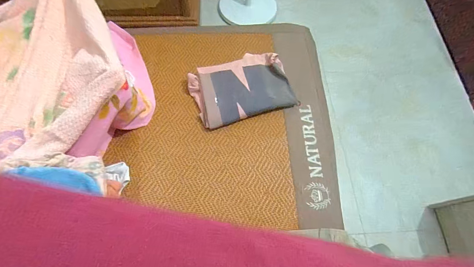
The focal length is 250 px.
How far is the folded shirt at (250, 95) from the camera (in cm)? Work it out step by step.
Edge pixels: (190, 96), (284, 69)
True span: about 24.4 cm
Span in pixels = sqrt((284 - 190)^2 + (96 - 69)^2) = 98 px
Distance from the camera = focal length * true span / span in pixels = 250 * 24.4 / 98 = 62.2 cm
